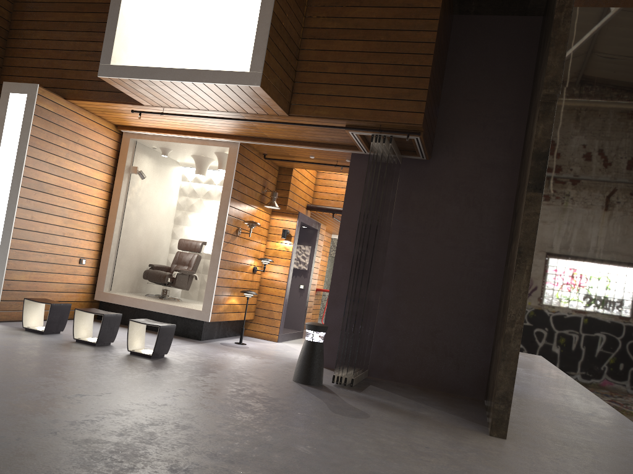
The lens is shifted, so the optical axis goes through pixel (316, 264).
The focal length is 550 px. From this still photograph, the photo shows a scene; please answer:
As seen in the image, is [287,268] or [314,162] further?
[287,268]

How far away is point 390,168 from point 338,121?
841mm

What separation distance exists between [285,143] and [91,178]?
2.99m

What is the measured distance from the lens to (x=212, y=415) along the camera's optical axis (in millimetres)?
4286

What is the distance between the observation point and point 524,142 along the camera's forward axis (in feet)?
22.8

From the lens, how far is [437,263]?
24.0 ft

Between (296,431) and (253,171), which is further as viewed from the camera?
(253,171)

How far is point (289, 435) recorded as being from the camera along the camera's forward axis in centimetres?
409

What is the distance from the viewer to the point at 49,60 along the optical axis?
7.57 meters

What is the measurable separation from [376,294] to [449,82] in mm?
3083

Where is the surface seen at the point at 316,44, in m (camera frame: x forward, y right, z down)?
(6.51, 0.00, -2.61)

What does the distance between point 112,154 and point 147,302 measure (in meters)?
2.38

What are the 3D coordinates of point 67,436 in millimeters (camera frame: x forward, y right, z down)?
(3311, -1508, 1044)

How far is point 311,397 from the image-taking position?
5.54 m

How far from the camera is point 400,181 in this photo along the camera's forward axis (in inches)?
297

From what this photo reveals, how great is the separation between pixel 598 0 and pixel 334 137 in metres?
7.31

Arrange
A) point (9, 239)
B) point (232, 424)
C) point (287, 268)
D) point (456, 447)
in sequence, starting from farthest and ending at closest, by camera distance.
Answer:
1. point (287, 268)
2. point (9, 239)
3. point (456, 447)
4. point (232, 424)

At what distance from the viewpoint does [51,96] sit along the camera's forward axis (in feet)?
23.7

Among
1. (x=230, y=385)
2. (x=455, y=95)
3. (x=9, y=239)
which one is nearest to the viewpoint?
(x=230, y=385)

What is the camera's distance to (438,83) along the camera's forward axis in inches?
275

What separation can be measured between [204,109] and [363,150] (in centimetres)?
213

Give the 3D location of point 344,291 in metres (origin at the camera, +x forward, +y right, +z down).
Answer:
(7.64, 0.38, 0.38)

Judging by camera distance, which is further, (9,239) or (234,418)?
(9,239)
